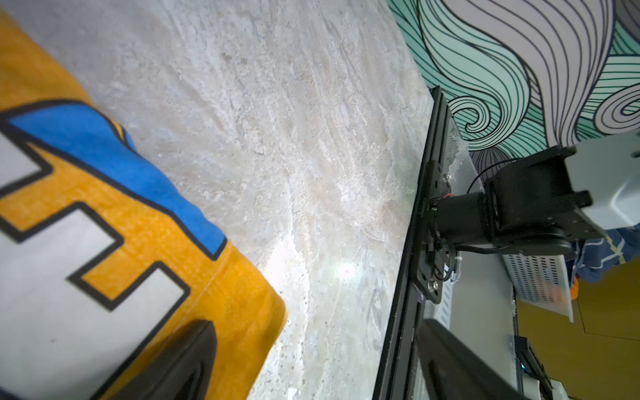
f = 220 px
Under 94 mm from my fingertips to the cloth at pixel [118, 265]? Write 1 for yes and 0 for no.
1
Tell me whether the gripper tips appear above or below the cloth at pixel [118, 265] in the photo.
below
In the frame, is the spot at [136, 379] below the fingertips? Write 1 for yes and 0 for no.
1
